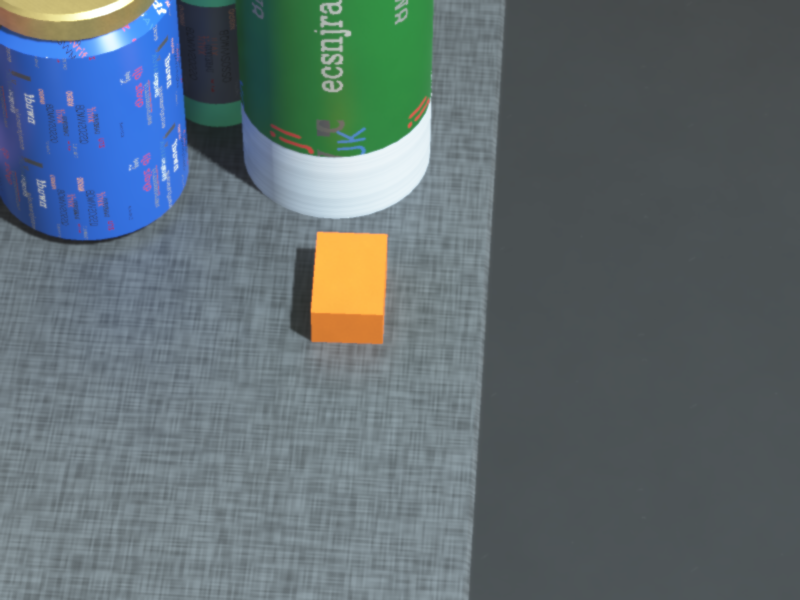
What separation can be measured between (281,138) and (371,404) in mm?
132

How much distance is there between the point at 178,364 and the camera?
113.5 centimetres

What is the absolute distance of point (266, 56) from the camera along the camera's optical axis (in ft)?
3.713

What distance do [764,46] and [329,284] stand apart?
3.886 ft

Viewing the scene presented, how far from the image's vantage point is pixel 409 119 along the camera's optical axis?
1167 mm

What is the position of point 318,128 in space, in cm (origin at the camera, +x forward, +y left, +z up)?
(115.0, 3.6, 7.6)

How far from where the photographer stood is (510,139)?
85.59 inches

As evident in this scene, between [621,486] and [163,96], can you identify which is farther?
[621,486]

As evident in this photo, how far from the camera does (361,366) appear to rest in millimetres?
1134

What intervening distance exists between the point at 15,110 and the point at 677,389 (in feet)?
3.160

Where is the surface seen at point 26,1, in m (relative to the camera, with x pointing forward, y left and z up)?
(1.084, 0.156, 0.125)

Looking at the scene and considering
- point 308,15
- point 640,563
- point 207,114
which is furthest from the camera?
point 640,563

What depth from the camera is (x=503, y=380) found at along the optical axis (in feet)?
6.562

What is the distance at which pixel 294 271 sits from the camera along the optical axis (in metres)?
1.171

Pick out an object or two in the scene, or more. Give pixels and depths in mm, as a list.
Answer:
- block (349, 288): 1138 mm

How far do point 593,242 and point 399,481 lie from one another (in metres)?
1.024

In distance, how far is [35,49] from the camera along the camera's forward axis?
1.091 meters

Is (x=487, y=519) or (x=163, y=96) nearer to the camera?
(x=163, y=96)
